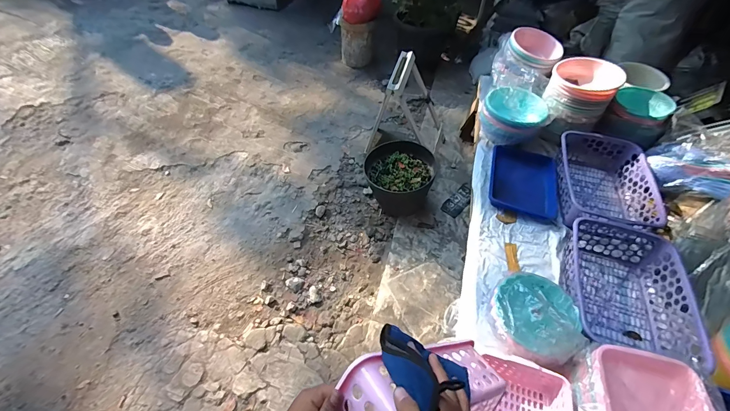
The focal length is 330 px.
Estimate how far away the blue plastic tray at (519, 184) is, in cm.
133.8
